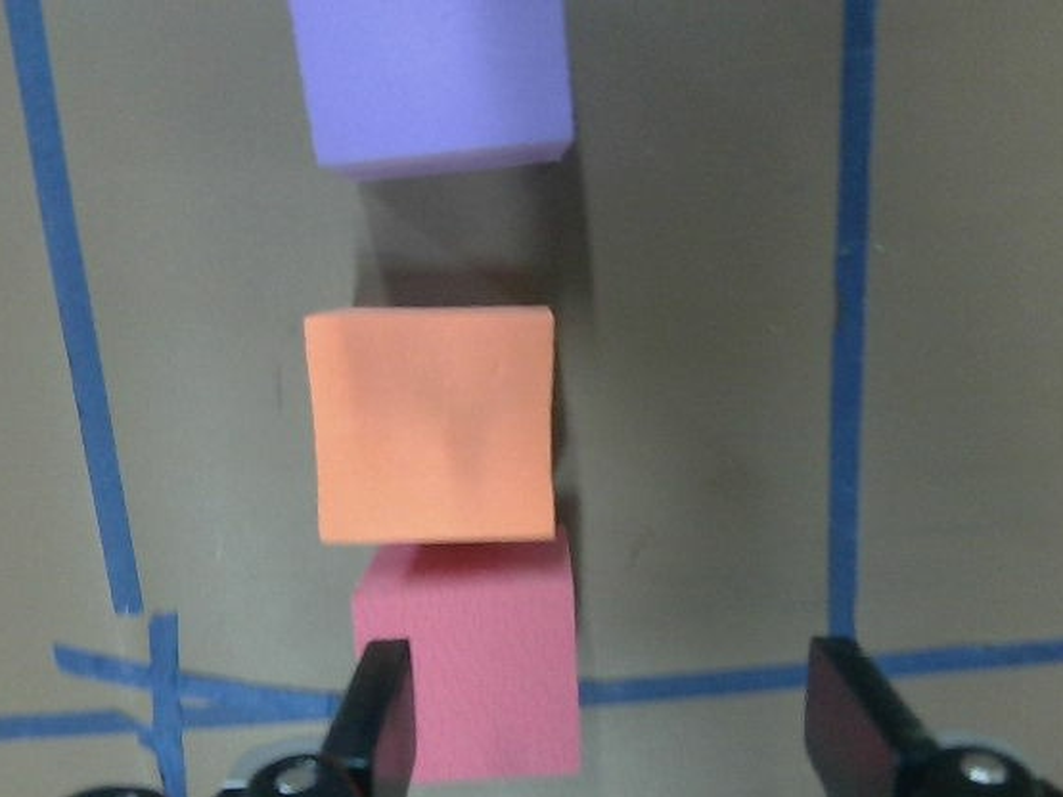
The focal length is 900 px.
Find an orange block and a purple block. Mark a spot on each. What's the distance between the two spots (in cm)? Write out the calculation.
Orange block: at (428, 397), depth: about 21.4 cm
Purple block: at (420, 87), depth: about 19.8 cm
Gap across the image: about 6.8 cm
Depth gap = 21.4 - 19.8 = 1.6 cm
Total distance = sqrt(gap across the image^2 + depth gap^2) = sqrt(6.8^2 + 1.6^2) = 7.0 cm
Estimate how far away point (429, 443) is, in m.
0.216
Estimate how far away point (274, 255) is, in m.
0.265
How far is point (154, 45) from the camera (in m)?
0.250
